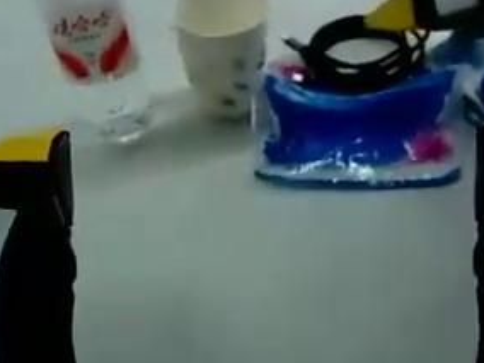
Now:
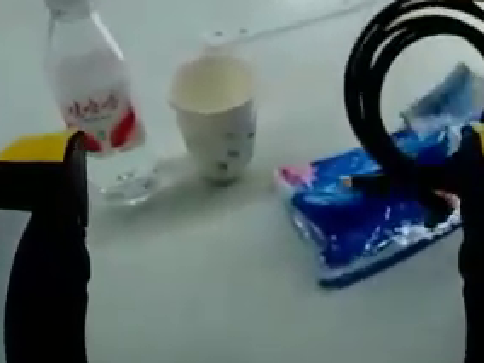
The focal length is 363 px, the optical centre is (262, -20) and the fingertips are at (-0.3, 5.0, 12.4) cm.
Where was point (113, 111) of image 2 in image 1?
[104, 29]
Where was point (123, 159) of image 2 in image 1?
[114, 88]
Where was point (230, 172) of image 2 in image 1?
[238, 109]
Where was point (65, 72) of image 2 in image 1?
out of view
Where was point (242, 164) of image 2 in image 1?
[250, 98]
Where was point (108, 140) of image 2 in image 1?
[97, 65]
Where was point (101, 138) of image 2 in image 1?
[89, 63]
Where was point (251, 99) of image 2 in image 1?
[262, 24]
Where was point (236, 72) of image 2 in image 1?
out of view
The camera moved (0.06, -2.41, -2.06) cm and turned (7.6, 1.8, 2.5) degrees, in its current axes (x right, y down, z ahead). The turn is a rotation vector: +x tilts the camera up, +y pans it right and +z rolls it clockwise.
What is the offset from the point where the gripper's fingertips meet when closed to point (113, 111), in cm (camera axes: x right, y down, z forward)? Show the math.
Match in image 1: (104, 29)
Lens distortion: too large to triangulate
Depth by eye ≈ 19.6 cm
Right of the camera ≈ -9.1 cm
Down from the camera ≈ 7.9 cm
From the fingertips = (right, down, depth) − fingertips = (-9.1, 7.9, 19.6) − (-0.3, 5.0, 12.4) = (-8.8, 2.9, 7.2) cm
Between the fingers? no
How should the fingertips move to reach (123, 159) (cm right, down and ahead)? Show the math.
Match in image 1: (114, 88)
Lens distortion: too large to triangulate
Depth by eye ≈ 20.6 cm
Right of the camera ≈ -9.2 cm
Down from the camera ≈ 11.8 cm
From the fingertips = (right, down, depth) − fingertips = (-9.2, 11.8, 20.6) − (-0.3, 5.0, 12.4) = (-8.9, 6.8, 8.2) cm
Between the fingers? no
